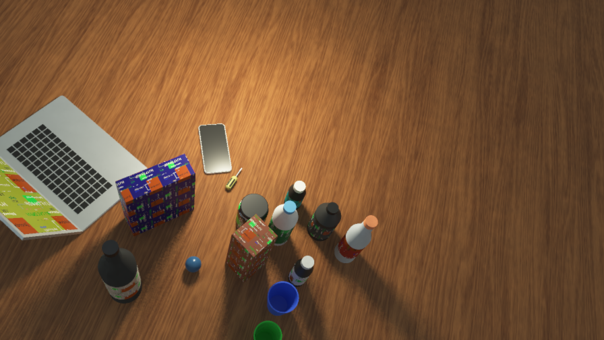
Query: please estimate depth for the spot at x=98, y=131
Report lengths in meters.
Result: 1.41
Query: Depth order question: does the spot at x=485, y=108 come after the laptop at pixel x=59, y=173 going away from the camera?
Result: Yes
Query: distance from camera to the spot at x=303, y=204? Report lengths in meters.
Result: 1.44
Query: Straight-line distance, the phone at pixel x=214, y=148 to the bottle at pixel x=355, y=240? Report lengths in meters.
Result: 0.49
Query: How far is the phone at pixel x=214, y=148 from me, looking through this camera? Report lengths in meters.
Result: 1.46
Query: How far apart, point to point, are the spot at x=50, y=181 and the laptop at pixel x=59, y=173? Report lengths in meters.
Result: 0.03
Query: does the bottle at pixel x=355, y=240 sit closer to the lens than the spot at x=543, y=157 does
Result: Yes
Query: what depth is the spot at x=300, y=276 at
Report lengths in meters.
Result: 1.25
